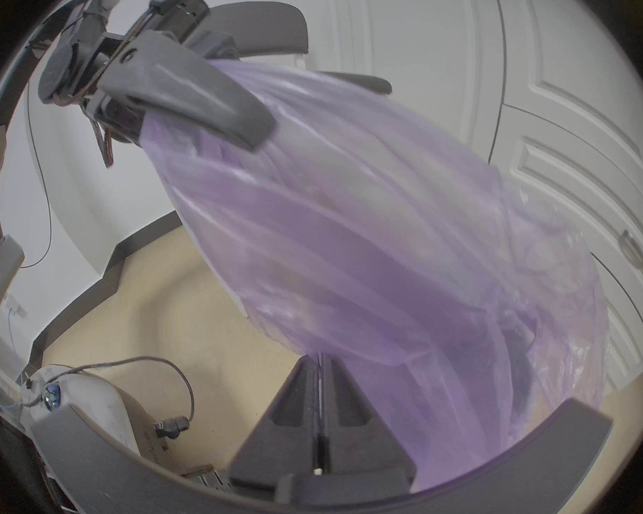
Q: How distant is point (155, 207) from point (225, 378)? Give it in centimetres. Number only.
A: 90.6
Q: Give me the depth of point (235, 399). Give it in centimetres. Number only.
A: 27.3
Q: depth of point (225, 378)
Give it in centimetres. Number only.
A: 30.2
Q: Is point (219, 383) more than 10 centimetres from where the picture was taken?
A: Yes.
